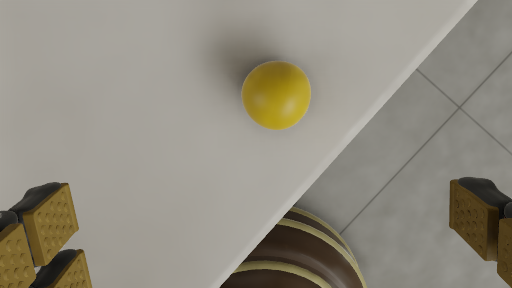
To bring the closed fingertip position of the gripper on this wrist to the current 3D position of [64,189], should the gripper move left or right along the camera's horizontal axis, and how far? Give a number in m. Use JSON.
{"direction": "left", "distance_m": 0.068}

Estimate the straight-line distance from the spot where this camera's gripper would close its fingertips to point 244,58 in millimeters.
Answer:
204

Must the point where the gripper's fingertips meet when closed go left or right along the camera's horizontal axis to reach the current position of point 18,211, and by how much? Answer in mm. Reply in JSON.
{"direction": "left", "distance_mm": 74}

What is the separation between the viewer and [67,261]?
159 millimetres

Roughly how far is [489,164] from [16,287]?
1219 millimetres

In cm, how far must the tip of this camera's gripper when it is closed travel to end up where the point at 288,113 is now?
15.6

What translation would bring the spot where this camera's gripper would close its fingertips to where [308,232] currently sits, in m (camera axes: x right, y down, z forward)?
(0.119, 0.178, 0.901)

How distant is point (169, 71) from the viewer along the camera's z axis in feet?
1.150

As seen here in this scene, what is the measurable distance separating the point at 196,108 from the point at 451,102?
91.8 centimetres

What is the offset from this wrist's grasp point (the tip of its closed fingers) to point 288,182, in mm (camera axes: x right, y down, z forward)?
(24, 4, 209)

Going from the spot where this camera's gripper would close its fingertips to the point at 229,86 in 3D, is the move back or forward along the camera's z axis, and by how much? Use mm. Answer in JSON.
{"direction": "forward", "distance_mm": 187}

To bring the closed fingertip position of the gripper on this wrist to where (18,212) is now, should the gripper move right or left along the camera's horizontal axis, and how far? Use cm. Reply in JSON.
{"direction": "left", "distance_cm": 7.4}

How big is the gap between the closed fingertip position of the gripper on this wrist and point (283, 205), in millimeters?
217

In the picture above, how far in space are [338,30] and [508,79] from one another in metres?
0.931

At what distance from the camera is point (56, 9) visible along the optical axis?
1.107 ft

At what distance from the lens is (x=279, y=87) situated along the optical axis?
12.12 inches

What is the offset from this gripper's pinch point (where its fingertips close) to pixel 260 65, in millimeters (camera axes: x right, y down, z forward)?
(0, -83, 158)

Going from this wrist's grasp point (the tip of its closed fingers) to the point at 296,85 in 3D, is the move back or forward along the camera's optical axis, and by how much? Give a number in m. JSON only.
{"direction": "forward", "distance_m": 0.144}

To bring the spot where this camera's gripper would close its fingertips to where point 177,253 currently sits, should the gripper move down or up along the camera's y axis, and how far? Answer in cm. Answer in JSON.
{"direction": "down", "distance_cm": 6.6}

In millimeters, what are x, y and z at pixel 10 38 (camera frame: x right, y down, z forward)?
(-183, -79, 343)
